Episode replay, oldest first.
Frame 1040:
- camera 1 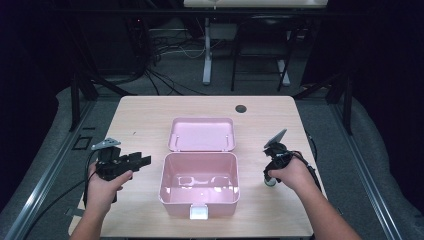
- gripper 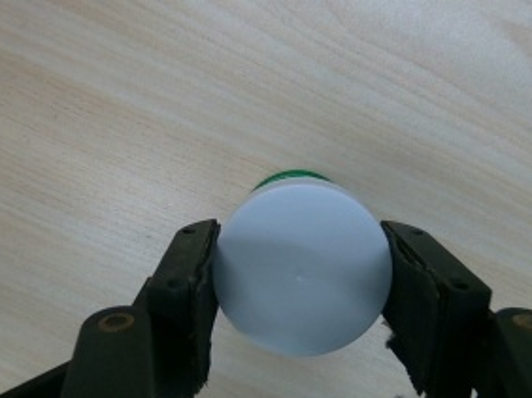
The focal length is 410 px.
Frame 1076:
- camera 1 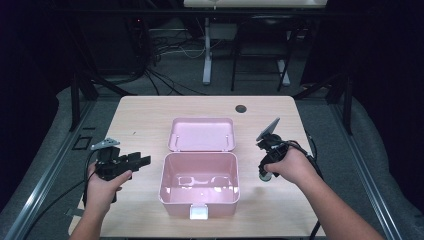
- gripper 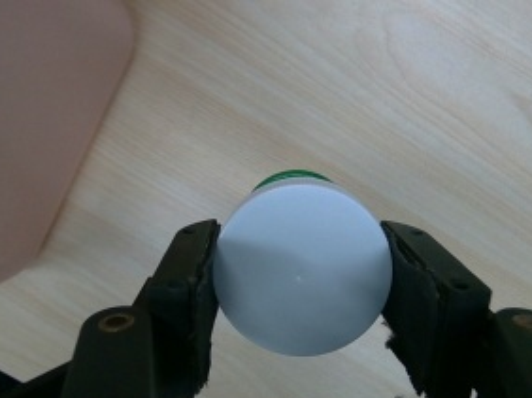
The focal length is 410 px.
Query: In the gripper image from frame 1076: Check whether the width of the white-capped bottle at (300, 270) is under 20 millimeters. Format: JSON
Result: {"answer": false}
